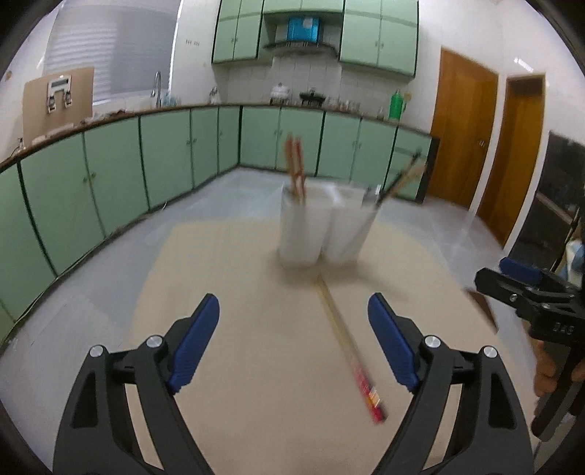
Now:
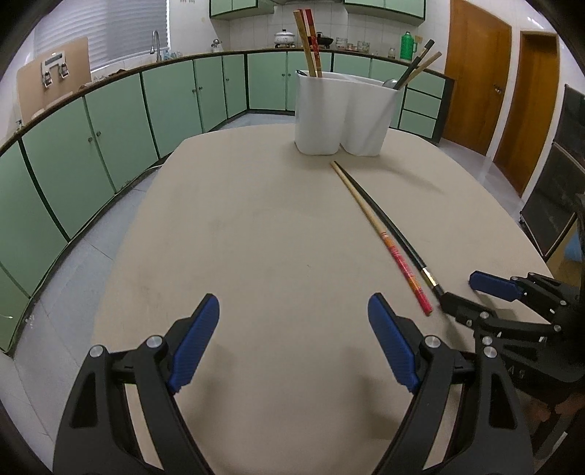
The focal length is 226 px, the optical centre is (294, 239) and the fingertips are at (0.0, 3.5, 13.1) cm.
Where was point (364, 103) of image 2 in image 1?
[344, 222]
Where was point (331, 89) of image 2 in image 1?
[313, 215]
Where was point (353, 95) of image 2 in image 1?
[333, 217]
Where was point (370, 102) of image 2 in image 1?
[350, 221]
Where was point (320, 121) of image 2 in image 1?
[301, 242]
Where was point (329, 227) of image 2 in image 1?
[302, 354]
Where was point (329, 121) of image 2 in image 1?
[310, 241]
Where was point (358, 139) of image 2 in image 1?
[336, 249]
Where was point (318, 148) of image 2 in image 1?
[299, 262]
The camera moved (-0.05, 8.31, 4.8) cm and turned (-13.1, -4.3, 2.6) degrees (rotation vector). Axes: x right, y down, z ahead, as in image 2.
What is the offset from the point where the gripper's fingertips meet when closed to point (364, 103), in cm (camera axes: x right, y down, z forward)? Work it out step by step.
Match in image 1: (344, 222)
Lens distortion: too large to triangulate
Depth by eye ≈ 25.0 cm
Right of the camera ≈ 9.4 cm
Down from the camera ≈ -18.1 cm
From the fingertips = (right, down, depth) - fingertips = (9.4, -18.1, 25.0) - (0.0, 3.5, 13.1) = (9.4, -21.6, 11.9) cm
Would closing now pinch that exact spot? no
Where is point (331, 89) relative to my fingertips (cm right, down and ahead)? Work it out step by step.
Match in image 1: (313, 215)
Lens distortion: too large to triangulate
Depth by eye ≈ 22.8 cm
Right of the camera ≈ 4.5 cm
Down from the camera ≈ -18.3 cm
From the fingertips = (right, down, depth) - fingertips = (4.5, -18.3, 22.8) - (0.0, 3.5, 13.1) = (4.5, -21.8, 9.7) cm
Would closing now pinch that exact spot? no
